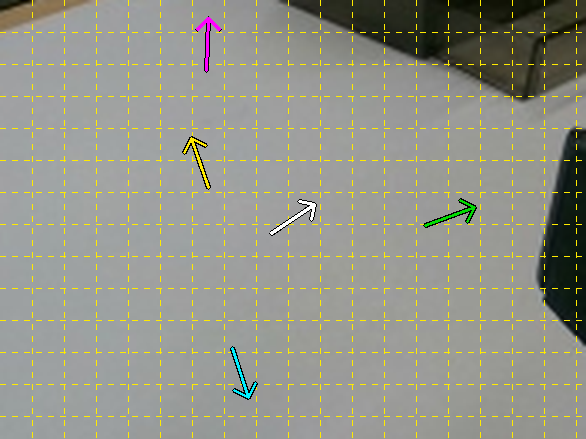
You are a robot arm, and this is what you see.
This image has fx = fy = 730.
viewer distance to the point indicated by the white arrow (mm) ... 300
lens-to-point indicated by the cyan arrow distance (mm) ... 222
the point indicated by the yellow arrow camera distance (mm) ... 348
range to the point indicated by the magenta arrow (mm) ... 468
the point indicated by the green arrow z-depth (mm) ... 292
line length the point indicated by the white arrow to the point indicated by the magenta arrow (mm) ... 220
